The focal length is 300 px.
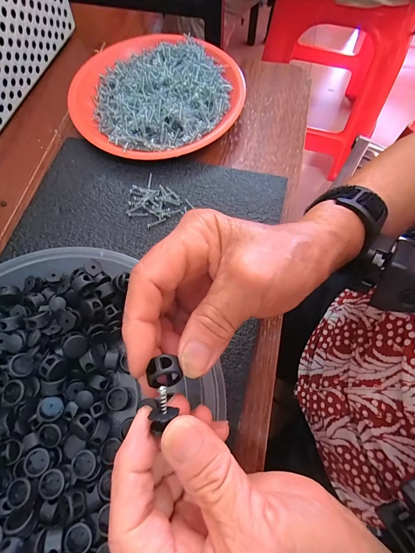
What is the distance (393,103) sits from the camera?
103.3 centimetres

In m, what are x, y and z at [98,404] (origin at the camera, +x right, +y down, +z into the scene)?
(-0.080, 0.094, 0.219)

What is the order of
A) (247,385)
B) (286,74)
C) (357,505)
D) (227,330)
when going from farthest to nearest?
(286,74), (357,505), (247,385), (227,330)

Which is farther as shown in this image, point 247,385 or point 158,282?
point 247,385

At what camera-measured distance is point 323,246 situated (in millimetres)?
168

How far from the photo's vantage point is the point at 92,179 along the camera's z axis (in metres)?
0.316

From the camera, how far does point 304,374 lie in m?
0.340

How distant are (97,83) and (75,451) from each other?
387mm

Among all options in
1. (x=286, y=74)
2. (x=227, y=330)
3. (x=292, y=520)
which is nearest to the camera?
(x=292, y=520)

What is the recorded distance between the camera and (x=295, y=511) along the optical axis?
4.74 inches

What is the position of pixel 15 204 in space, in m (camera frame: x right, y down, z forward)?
(-0.204, -0.077, 0.319)

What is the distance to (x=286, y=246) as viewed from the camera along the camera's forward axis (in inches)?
6.12

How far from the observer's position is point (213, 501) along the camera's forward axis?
11.8cm

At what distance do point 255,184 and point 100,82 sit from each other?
23.1 cm

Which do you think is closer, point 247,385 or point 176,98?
point 247,385

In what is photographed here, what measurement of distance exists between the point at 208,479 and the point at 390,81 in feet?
3.140

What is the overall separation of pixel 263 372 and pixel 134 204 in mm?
200

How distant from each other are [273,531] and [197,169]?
0.298 meters

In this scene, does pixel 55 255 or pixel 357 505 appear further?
pixel 357 505

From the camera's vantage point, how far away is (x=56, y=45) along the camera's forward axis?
389 mm

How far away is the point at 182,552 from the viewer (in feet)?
0.378

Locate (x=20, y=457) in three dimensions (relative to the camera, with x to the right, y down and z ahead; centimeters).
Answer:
(-13.2, 12.8, 21.1)

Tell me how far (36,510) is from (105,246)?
204mm
